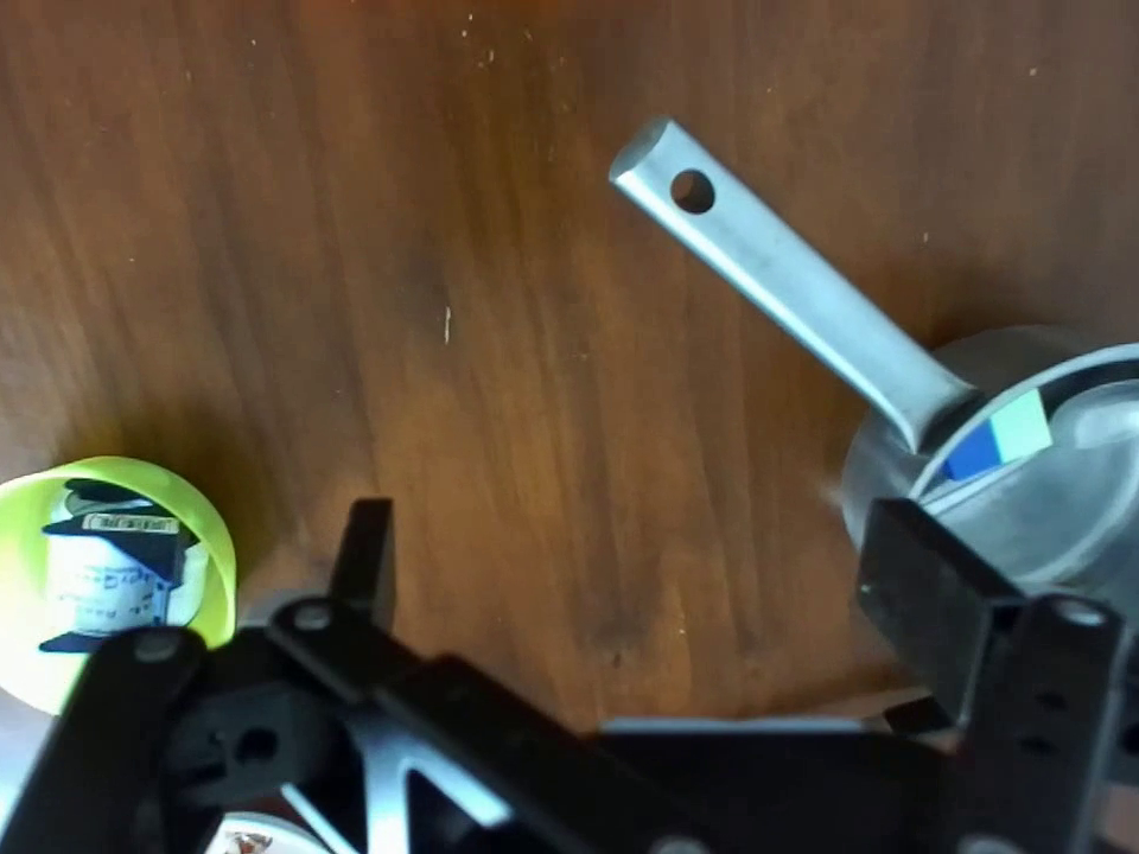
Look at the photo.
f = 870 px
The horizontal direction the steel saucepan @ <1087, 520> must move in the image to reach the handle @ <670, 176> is left.
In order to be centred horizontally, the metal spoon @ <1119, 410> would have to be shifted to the left.
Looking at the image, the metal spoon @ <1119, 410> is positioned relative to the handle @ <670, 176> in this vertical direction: down.
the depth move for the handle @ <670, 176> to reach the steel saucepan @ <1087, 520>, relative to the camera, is farther
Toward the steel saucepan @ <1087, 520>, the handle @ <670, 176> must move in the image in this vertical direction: down.
